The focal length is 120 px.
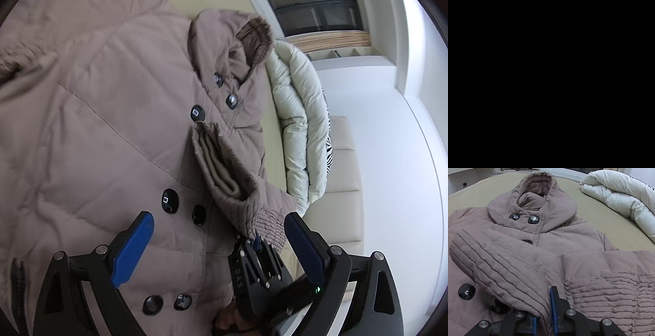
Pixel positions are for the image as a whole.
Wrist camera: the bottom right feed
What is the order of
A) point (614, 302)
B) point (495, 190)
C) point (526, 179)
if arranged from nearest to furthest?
1. point (614, 302)
2. point (526, 179)
3. point (495, 190)

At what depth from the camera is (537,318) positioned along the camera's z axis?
0.083 meters

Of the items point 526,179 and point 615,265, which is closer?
point 615,265

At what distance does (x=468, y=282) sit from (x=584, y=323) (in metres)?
0.189

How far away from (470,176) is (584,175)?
267.7 centimetres

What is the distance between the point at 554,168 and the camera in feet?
8.238

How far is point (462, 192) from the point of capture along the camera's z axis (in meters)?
0.579

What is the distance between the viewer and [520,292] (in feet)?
0.298

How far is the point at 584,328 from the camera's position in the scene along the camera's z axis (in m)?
0.063

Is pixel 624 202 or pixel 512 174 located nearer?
pixel 624 202

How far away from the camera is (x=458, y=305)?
0.131 meters

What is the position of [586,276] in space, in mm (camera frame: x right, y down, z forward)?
(56, 38, 178)

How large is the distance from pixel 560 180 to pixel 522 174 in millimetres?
440

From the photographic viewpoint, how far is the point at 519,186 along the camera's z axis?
0.451 metres

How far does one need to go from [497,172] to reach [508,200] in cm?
211.9

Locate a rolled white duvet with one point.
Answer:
(639, 206)

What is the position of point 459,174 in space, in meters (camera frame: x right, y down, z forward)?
(-1.529, -1.393, 1.234)

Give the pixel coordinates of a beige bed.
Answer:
(607, 222)

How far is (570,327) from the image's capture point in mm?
69
